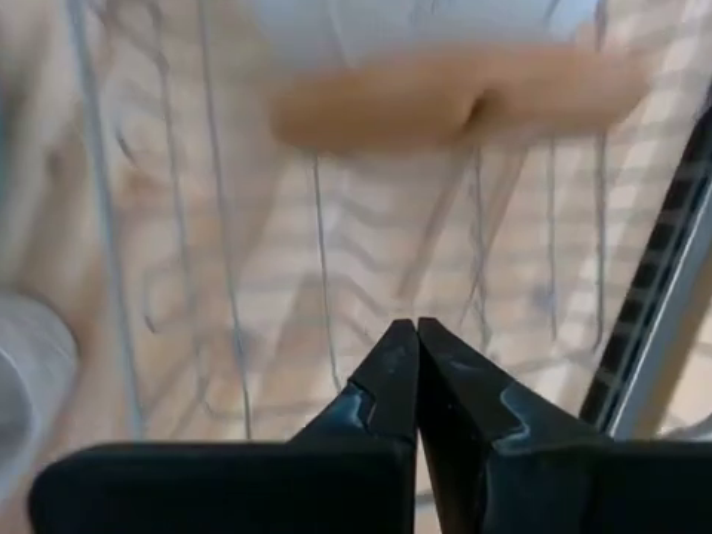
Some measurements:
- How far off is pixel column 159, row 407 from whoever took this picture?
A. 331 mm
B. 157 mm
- A
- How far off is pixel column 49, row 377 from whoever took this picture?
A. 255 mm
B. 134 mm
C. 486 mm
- A
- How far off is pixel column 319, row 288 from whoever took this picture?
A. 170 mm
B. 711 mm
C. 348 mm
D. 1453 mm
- C
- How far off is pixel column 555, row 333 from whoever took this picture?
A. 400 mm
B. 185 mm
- A
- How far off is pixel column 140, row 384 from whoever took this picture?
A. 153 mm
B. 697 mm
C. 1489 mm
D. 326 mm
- D
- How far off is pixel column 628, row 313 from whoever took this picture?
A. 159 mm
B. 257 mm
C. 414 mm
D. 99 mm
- C
